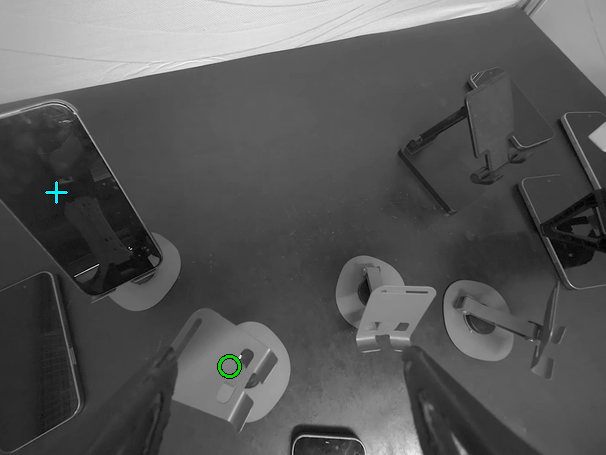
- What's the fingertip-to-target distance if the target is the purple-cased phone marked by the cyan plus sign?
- About 21cm.
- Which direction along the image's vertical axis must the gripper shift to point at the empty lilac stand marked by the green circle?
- Down, in its own frame.
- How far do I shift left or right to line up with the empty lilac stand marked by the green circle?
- From here, 4cm to the left.
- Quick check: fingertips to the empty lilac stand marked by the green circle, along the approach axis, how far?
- Looks like 7cm.
